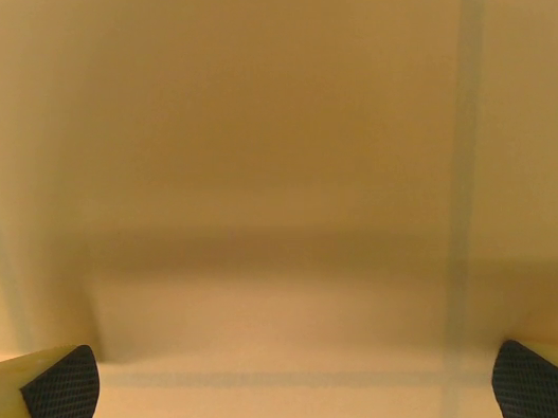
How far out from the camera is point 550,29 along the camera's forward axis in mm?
71

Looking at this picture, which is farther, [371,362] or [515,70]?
[371,362]

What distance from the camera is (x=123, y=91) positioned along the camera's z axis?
0.266 ft

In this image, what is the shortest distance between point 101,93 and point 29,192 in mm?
28

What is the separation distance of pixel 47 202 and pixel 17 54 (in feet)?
0.098

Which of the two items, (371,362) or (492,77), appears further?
(371,362)

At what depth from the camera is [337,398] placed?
0.323ft

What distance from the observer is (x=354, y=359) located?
0.311ft

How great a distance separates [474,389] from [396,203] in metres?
0.049

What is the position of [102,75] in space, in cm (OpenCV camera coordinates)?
(-3.4, -2.6, 8.1)

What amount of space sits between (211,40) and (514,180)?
0.063 meters

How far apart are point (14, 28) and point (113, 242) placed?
0.149 feet

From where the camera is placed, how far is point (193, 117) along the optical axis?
8.1 centimetres

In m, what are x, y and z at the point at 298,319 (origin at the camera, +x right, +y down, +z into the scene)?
(0.004, 0.024, 0.093)

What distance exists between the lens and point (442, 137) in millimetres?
78

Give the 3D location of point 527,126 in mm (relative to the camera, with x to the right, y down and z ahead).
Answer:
(46, -15, 76)

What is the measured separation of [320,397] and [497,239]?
2.12 inches

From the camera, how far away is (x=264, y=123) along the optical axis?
3.17 inches

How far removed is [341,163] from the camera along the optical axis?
0.082 meters

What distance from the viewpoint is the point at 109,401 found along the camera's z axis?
105mm
